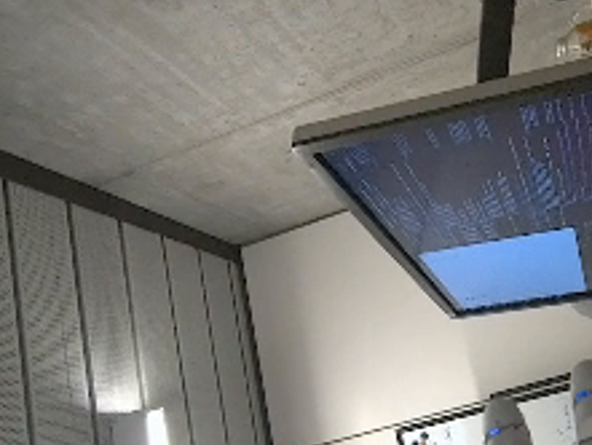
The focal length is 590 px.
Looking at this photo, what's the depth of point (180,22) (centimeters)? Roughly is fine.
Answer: 157 cm
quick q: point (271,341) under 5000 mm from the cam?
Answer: Yes
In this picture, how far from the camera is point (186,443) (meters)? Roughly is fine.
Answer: 2.14 m
